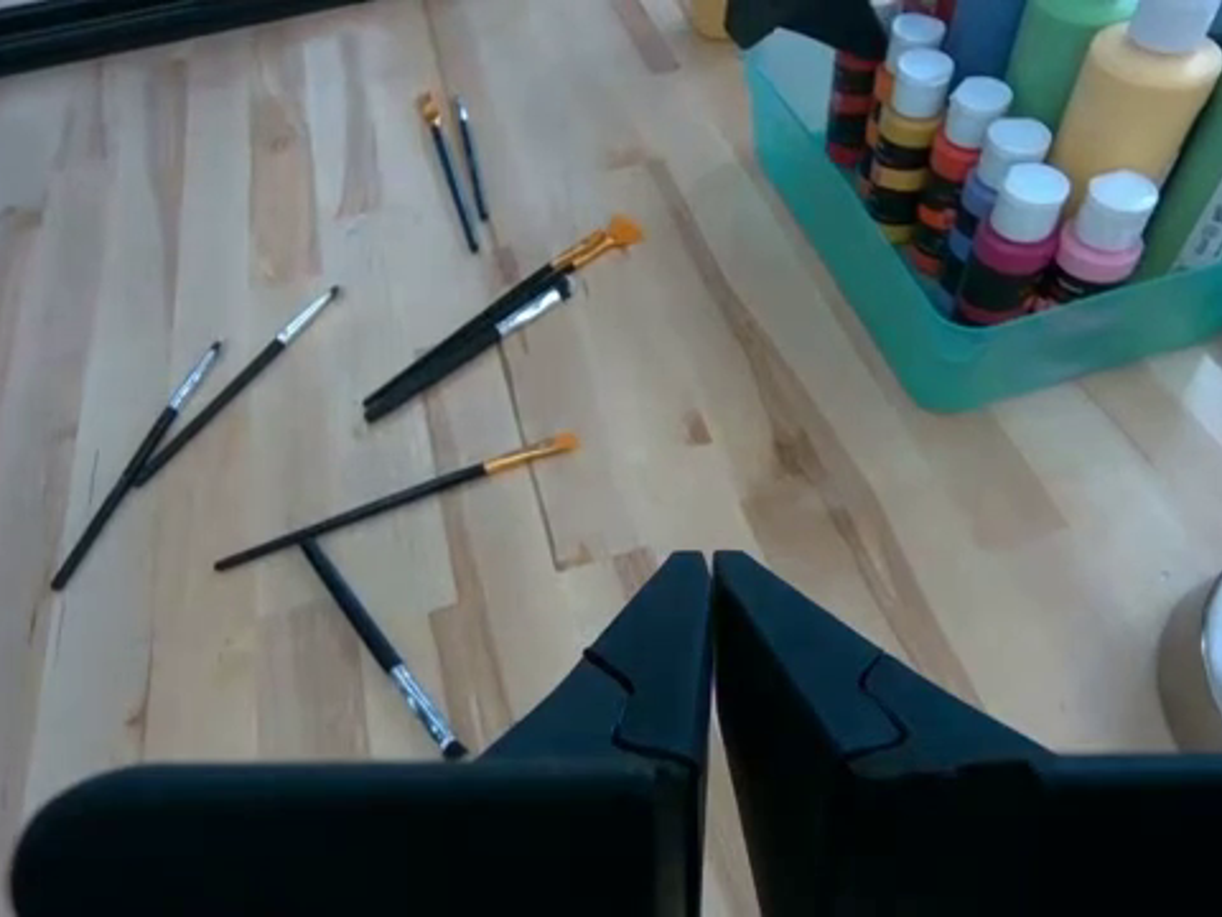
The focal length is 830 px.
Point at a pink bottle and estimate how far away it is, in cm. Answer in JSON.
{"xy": [1101, 238], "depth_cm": 33.3}
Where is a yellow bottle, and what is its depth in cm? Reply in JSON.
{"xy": [1151, 64], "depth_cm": 31.6}
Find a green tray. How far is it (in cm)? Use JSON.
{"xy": [961, 365], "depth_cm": 35.9}
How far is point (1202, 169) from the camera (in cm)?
33.9
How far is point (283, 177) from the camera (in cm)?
54.0
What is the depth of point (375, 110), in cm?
57.7
